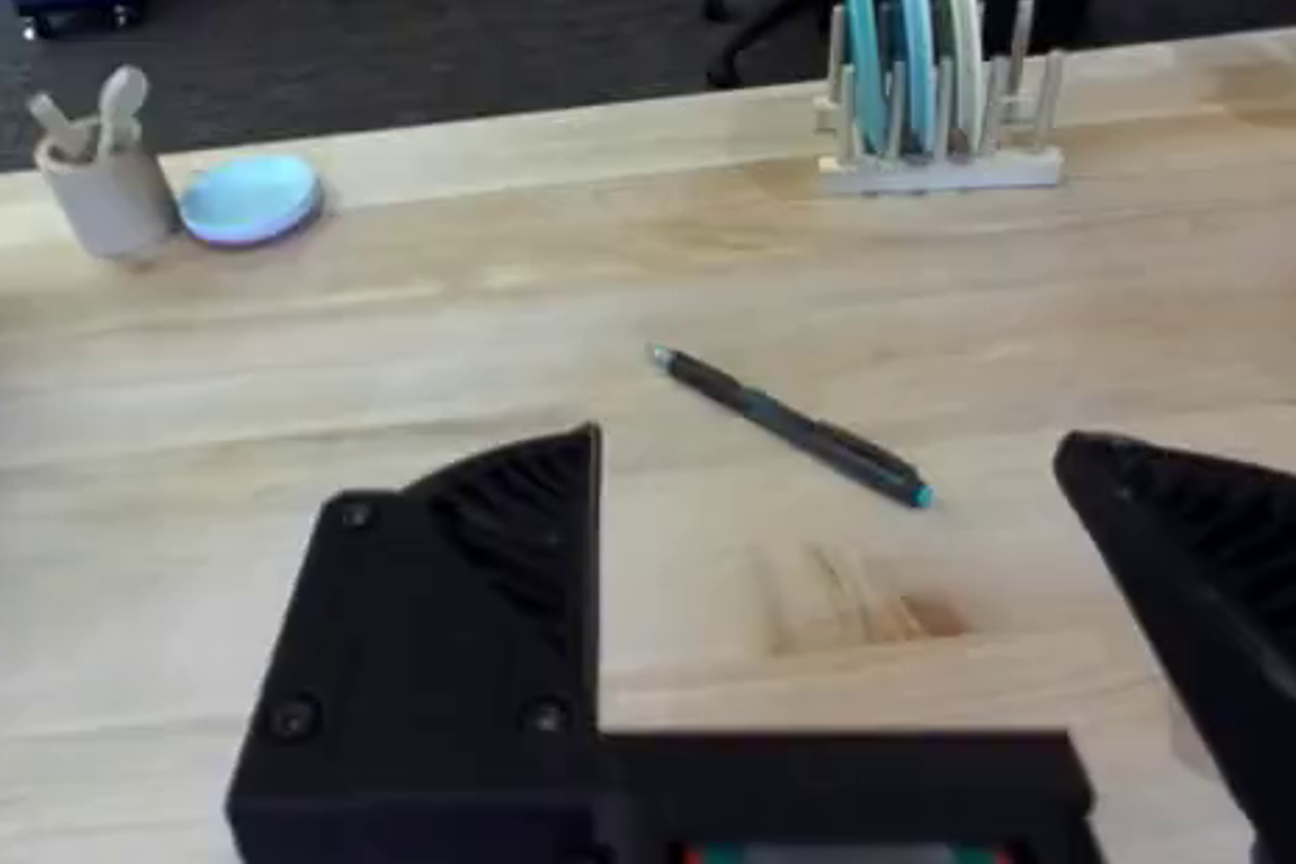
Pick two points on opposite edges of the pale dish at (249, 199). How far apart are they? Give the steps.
True size ≈ 8.9 cm
Edge pixels: (179, 205), (324, 197)
Apparent size = sqrt((324 - 179)^2 + (205 - 197)^2) = 145 px
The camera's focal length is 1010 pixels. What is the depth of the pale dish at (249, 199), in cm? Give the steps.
Distance = focal length * true size / apparent size = 1010 * 8.9 / 145 = 62.0 cm
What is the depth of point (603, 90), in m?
2.501
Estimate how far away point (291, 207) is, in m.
0.586
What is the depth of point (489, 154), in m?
0.628
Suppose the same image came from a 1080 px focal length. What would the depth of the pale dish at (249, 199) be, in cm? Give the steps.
Distance = focal length * true size / apparent size = 1080 * 8.9 / 145 = 66.3 cm
